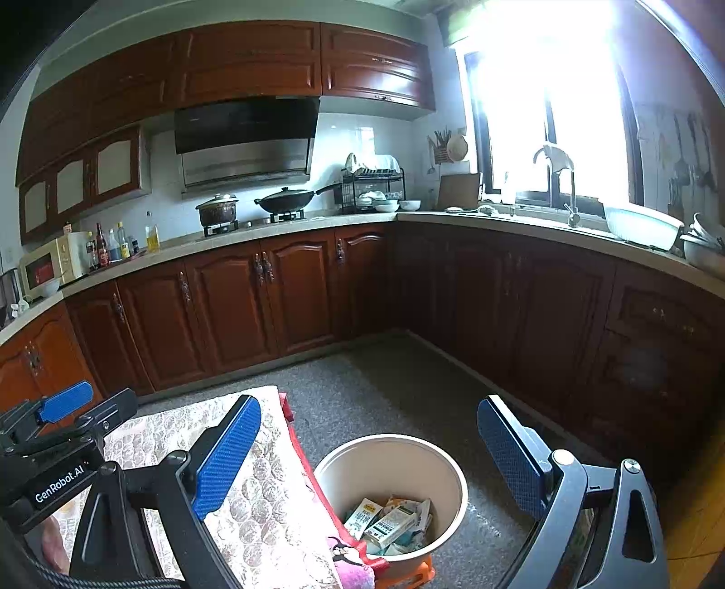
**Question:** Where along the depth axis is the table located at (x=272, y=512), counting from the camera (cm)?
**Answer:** 27.0

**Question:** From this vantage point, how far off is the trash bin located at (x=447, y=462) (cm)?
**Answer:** 45.4

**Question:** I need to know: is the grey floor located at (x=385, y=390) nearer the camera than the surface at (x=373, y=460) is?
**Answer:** No.

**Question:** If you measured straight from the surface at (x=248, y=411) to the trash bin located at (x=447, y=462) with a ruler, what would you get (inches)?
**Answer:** 18.0

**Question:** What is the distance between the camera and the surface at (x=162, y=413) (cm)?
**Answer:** 44.6

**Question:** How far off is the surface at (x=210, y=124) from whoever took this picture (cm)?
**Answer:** 113.3

